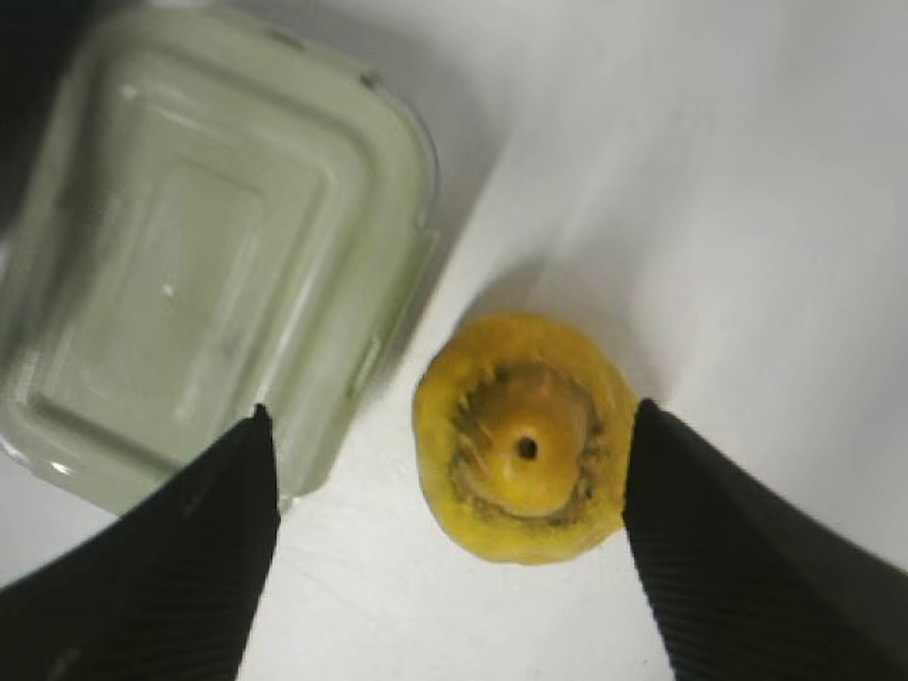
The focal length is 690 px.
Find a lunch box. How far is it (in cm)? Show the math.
Location: (186, 284)
Endpoints: (106, 508), (301, 42)
Size in the image = sqrt((301 - 106)**2 + (508 - 42)**2) = 505 px
Real size ~ 13.7 cm
Depth = focal length * real size / size in the image = 690 * 13.7 / 505 = 18.7 cm
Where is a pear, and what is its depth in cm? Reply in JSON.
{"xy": [525, 433], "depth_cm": 14.9}
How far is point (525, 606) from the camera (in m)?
0.243
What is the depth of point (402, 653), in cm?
25.4
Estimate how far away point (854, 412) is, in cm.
21.5
